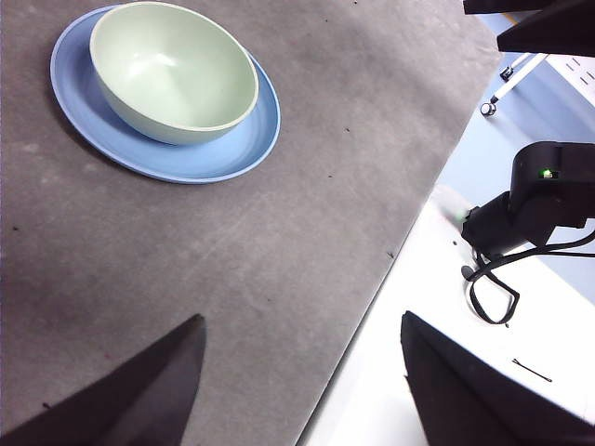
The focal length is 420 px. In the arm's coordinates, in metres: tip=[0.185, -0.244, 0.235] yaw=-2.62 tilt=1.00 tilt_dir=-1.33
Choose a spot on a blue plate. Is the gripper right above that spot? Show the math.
Blue plate: pixel (228, 157)
Spot straight below the gripper: (184, 427)
Error right in the picture ≈ 0.004 m
Error up in the picture ≈ 0.231 m
Picture right, in the arm's axes = (cos(yaw), sin(yaw)) = (cos(-2.62), sin(-2.62)) = (-0.867, -0.498)
Picture up, in the arm's axes = (-sin(yaw), cos(yaw)) = (0.498, -0.867)
Move = error right * picture right + error up * picture up = 0.004 * (-0.867, -0.498) + 0.231 * (0.498, -0.867) = (0.112, -0.202) m
Target = tip + move = (0.185, -0.244) + (0.112, -0.202) = (0.297, -0.446) m
Length of the move = sqrt(0.112^2 + (-0.202)^2) = 0.231 m
Lined up (within 0.02 m)? 0.231 >= 0.02, so no
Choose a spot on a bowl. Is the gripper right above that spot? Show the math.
Bowl: pixel (177, 76)
Spot straight below the gripper: (184, 427)
Error right in the picture ≈ -0.058 m
Error up in the picture ≈ 0.311 m
Picture right, in the arm's axes = (cos(yaw), sin(yaw)) = (cos(-2.62), sin(-2.62)) = (-0.867, -0.498)
Picture up, in the arm's axes = (-sin(yaw), cos(yaw)) = (0.498, -0.867)
Move = error right * picture right + error up * picture up = -0.058 * (-0.867, -0.498) + 0.311 * (0.498, -0.867) = (0.205, -0.241) m
Target = tip + move = (0.185, -0.244) + (0.205, -0.241) = (0.390, -0.485) m
Length of the move = sqrt(0.205^2 + (-0.241)^2) = 0.316 m
Lined up (within 0.02 m)? 0.316 >= 0.02, so no
